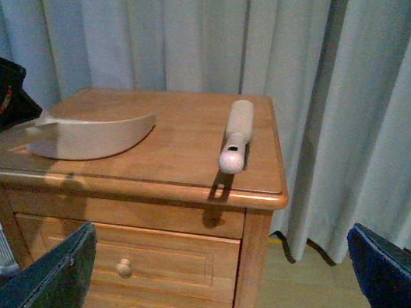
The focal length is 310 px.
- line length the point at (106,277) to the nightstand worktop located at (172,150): 27 centimeters.
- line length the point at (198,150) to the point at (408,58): 49 centimeters.
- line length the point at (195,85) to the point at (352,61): 35 centimeters.
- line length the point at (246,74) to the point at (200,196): 42 centimeters.
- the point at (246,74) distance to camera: 74 centimeters.
